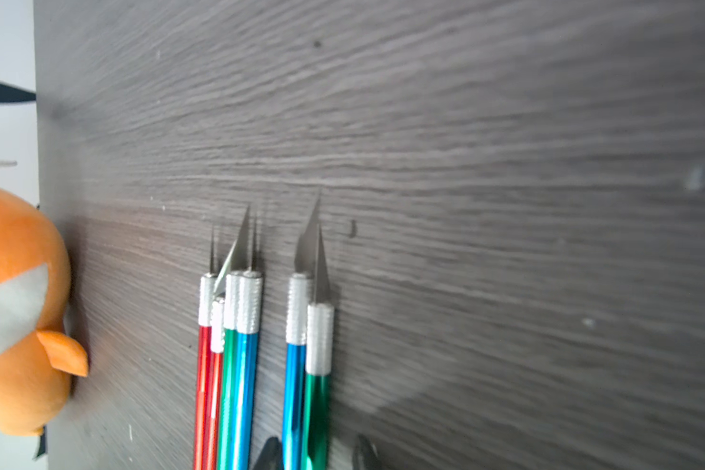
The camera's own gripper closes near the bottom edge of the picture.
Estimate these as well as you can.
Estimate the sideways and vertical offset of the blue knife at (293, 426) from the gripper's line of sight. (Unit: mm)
left: 10, up: 2
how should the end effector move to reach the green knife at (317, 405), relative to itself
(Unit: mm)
left: 3, up: 9, forward: 8
